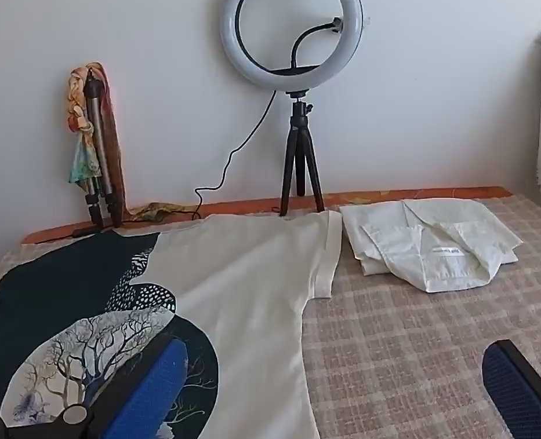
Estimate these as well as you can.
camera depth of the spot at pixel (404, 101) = 656 millimeters
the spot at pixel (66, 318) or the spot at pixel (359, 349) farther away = The spot at pixel (66, 318)
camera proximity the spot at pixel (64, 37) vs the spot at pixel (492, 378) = The spot at pixel (492, 378)
